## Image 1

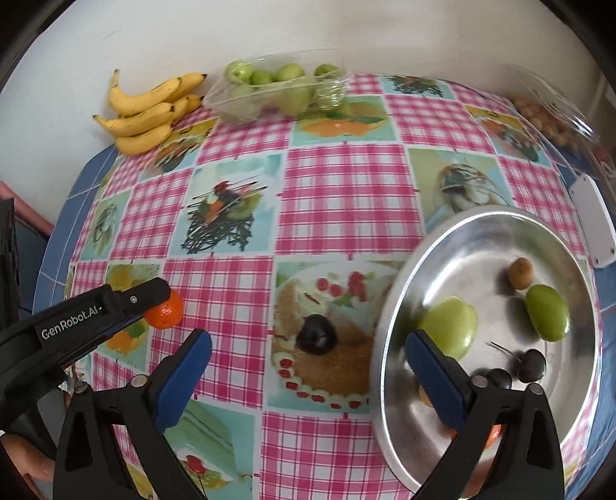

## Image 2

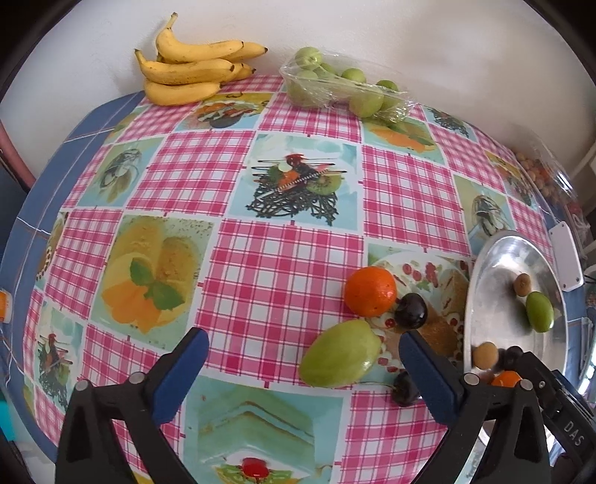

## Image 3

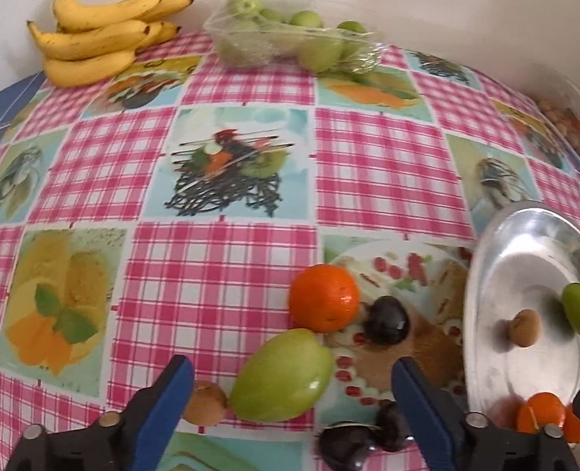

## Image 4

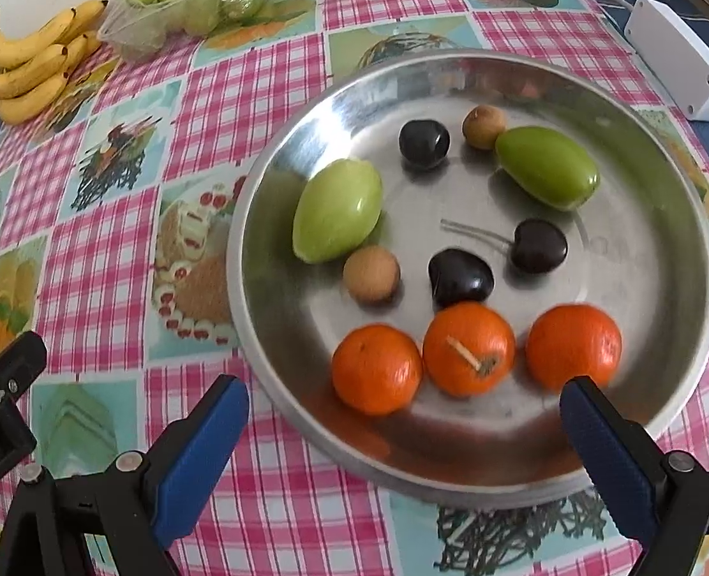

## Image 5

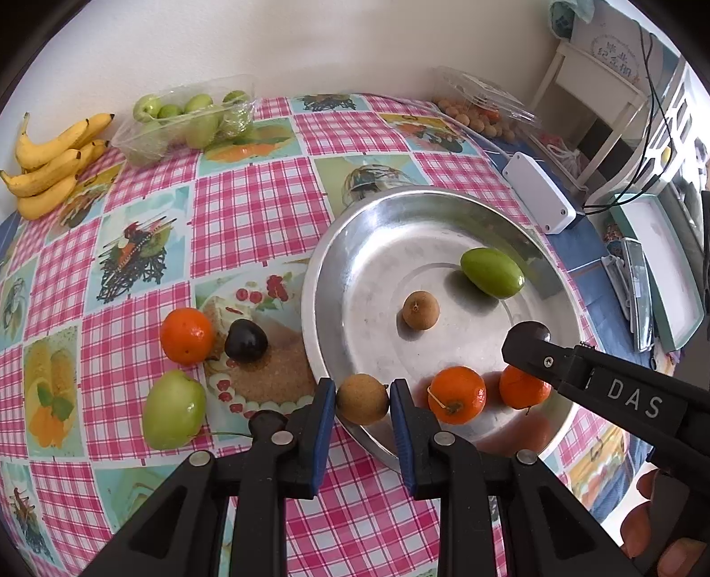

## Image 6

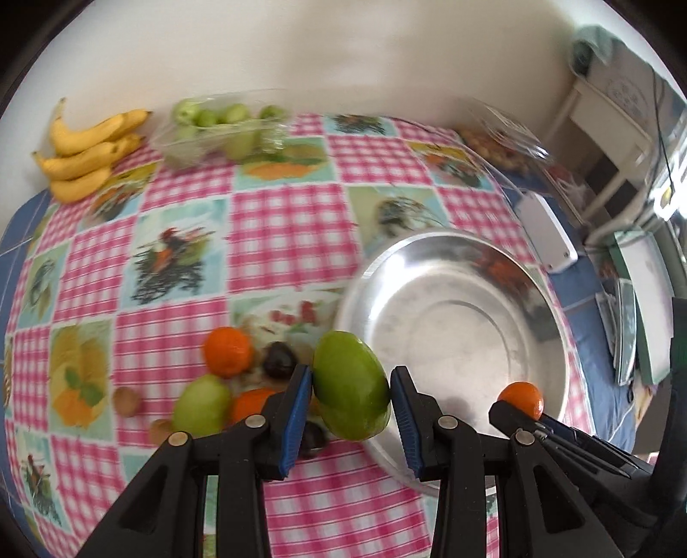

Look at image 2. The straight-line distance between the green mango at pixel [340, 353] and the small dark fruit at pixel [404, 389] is 6.2 cm.
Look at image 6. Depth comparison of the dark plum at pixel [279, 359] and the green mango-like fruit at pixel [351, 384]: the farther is the dark plum.
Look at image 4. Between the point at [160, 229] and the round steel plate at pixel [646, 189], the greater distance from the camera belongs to the point at [160, 229].
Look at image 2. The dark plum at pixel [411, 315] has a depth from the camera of 15.0 cm.
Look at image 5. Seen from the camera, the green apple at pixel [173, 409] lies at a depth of 11.6 cm.
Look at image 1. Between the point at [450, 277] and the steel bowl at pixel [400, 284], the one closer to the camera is the steel bowl at pixel [400, 284].
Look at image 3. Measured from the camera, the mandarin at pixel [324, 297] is 13.8 cm away.
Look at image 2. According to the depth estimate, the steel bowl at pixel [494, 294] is 17.8 cm from the camera.
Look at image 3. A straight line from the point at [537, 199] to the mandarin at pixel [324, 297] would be 26.8 cm long.
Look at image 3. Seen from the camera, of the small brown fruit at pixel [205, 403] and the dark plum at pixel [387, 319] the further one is the dark plum.
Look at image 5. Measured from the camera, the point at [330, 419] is 9.2 cm away.
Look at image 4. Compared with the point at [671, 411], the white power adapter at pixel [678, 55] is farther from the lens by 6.6 cm.
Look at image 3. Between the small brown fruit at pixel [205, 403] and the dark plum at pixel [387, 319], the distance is 10.2 cm.
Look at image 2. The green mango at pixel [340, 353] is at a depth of 12.5 cm.
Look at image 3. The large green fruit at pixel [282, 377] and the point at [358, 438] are 5.1 cm apart.
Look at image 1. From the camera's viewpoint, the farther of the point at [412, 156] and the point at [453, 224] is the point at [412, 156].
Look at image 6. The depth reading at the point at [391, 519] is 15.1 cm.
